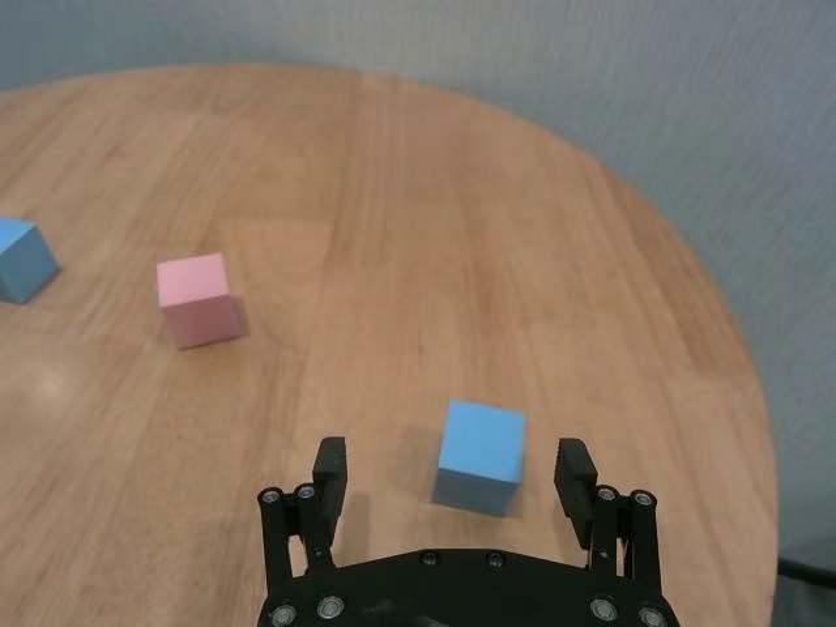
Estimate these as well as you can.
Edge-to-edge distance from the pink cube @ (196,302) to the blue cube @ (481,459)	4.5 inches
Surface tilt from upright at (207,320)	0°
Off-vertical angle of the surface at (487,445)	89°
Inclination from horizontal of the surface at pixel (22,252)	89°
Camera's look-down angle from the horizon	46°
